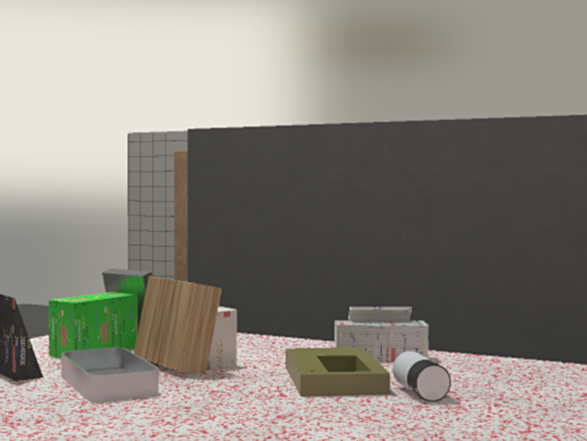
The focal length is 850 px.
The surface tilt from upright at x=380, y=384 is 0°.
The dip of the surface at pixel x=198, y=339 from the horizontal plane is 90°.
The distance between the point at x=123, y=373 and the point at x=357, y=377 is 205 mm.
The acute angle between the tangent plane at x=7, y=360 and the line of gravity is 0°.
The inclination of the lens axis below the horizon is 2°.
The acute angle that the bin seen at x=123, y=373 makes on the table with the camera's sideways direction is 63°.
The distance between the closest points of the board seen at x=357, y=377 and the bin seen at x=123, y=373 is 125 mm.
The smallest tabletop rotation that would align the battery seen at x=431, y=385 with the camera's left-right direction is 78°.
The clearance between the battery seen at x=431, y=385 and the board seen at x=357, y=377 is 9 mm.
